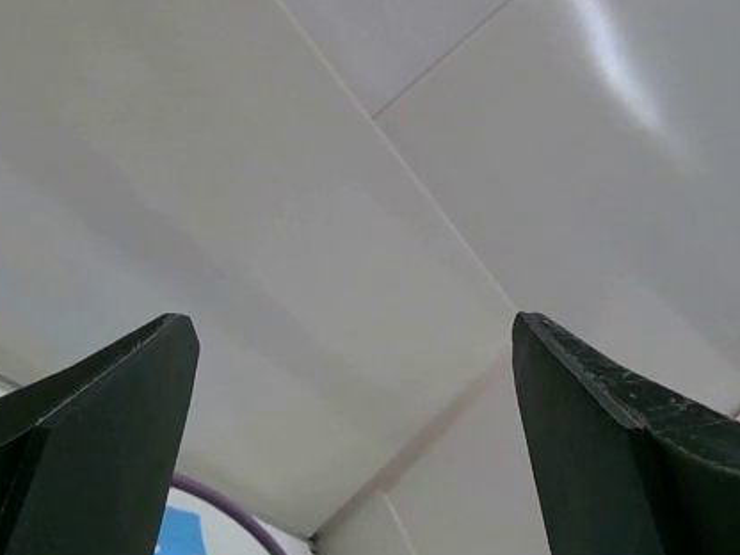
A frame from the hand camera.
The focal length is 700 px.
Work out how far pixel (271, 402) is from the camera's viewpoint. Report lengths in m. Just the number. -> 1.086
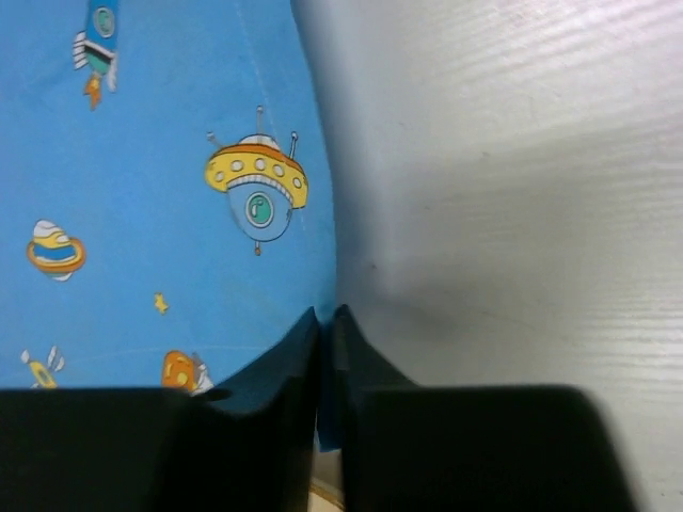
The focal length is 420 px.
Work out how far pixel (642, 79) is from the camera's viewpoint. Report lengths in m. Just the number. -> 0.111
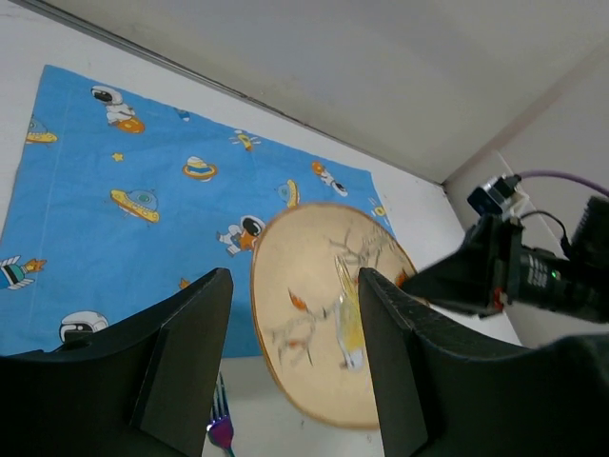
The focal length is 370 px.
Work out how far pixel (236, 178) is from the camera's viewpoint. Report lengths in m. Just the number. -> 0.518
